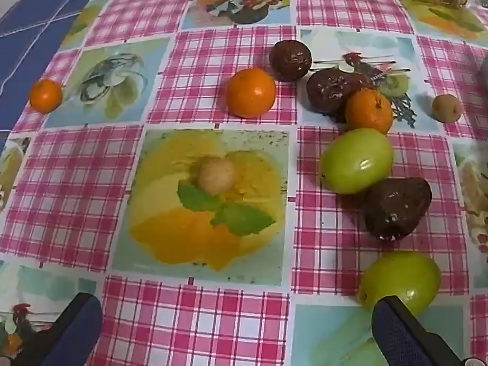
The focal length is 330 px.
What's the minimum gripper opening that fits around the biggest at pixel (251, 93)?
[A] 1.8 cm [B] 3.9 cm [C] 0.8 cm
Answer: [B]
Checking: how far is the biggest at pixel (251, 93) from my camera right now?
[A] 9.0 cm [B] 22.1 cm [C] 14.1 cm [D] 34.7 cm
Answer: [B]
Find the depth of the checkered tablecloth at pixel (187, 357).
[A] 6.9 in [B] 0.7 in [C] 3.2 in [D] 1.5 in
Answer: [A]
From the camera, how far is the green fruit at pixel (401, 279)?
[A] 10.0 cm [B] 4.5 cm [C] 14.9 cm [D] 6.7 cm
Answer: [C]
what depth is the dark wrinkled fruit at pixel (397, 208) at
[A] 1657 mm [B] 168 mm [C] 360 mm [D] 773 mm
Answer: [B]
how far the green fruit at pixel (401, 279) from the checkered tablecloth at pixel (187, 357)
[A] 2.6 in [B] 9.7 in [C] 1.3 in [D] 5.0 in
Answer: [D]
